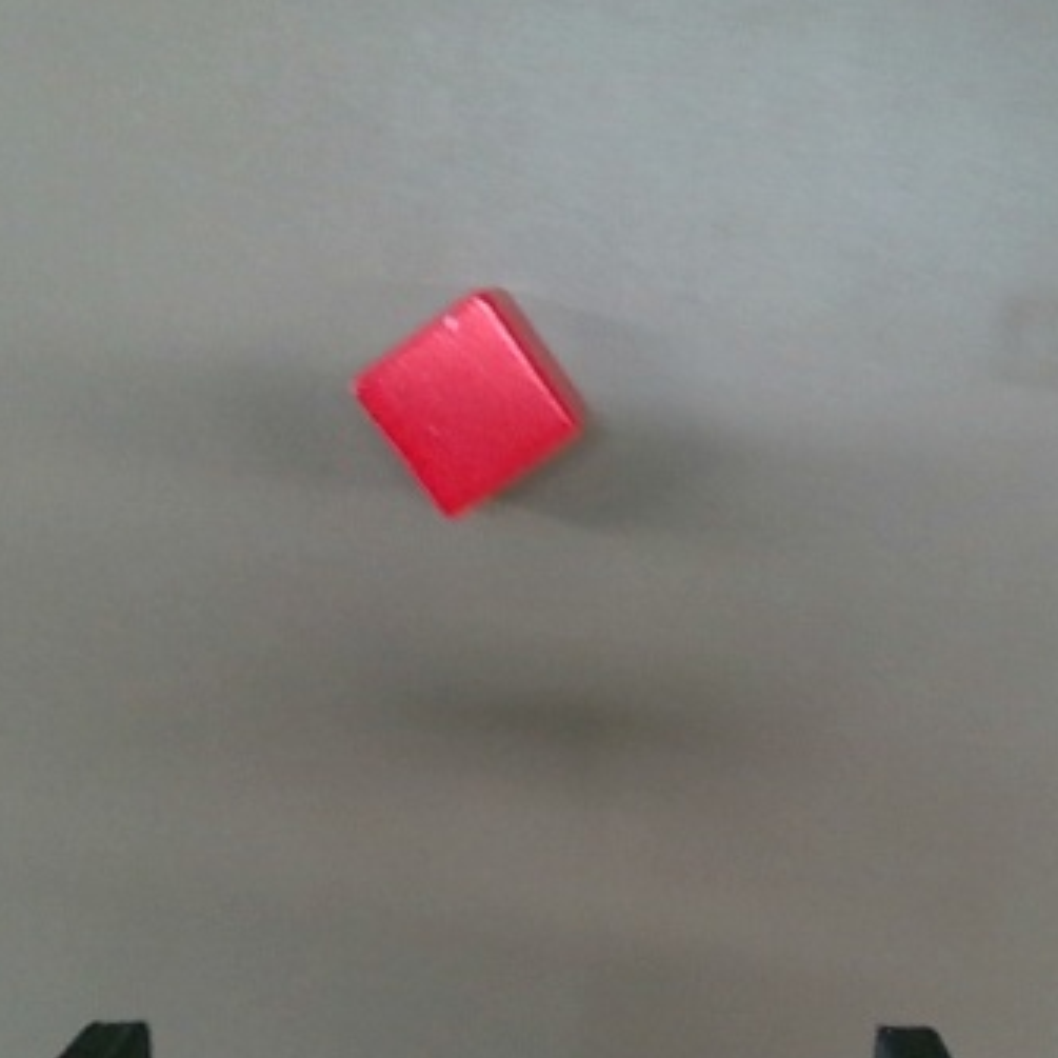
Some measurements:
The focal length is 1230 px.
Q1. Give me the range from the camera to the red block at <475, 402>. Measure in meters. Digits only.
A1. 0.354

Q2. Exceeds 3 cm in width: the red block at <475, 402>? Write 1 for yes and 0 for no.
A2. 1

